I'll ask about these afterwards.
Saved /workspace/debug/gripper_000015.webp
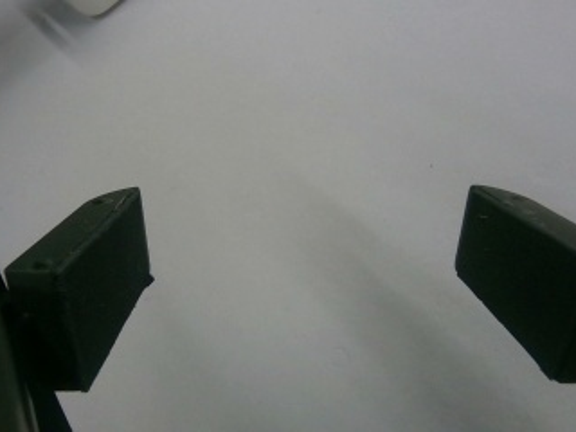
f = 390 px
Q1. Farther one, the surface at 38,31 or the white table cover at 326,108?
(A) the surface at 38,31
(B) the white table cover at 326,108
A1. A

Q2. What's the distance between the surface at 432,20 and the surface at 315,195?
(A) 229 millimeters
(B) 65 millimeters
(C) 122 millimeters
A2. C

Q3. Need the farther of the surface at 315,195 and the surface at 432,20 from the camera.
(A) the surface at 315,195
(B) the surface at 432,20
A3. B

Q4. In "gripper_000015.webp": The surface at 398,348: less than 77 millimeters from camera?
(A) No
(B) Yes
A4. A

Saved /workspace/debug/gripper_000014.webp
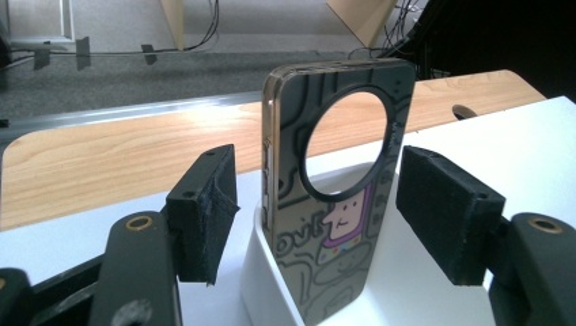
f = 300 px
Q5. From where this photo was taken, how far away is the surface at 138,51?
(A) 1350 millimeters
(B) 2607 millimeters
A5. A

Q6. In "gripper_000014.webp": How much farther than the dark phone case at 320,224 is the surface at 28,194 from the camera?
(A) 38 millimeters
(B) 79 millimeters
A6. B

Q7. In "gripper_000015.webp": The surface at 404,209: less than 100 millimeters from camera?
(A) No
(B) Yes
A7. A

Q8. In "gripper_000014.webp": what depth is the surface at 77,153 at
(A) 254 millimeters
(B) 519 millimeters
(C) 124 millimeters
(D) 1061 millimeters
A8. A

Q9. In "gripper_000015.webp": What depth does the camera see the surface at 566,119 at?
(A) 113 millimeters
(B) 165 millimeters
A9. B

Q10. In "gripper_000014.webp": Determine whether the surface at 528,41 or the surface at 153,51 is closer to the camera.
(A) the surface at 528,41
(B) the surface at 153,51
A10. A

